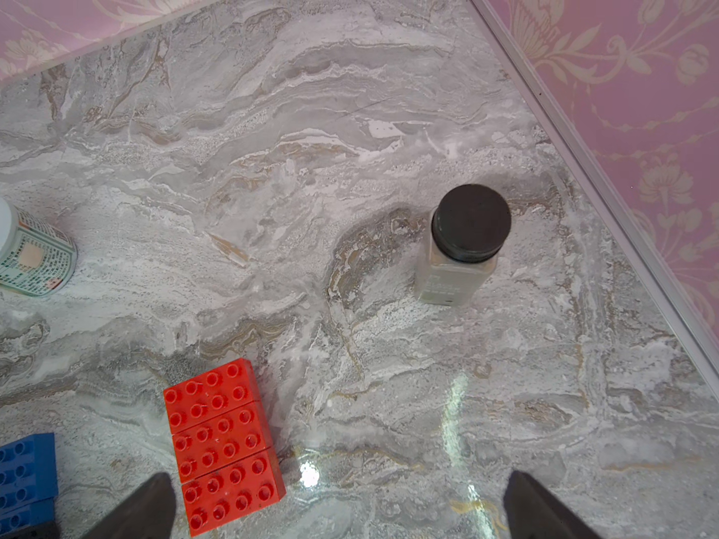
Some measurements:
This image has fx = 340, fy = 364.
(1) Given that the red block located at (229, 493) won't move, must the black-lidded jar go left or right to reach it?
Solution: left
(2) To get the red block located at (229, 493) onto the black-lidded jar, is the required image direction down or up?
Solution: up
